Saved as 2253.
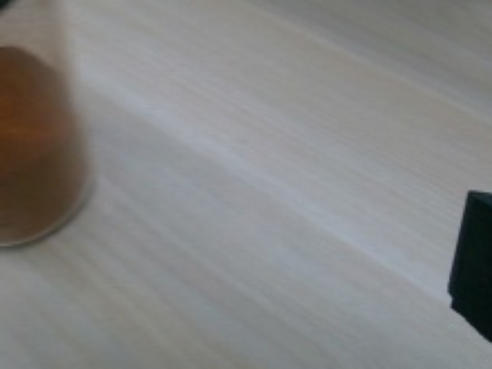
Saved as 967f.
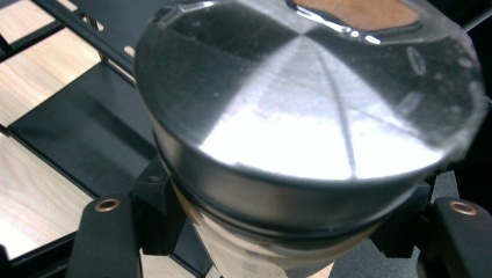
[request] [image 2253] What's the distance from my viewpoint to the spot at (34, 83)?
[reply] about 16.0cm
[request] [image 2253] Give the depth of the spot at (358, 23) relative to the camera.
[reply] about 33.8cm
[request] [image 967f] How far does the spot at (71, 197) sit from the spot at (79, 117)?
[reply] about 14.9cm
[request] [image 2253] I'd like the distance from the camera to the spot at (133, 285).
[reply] about 22.6cm
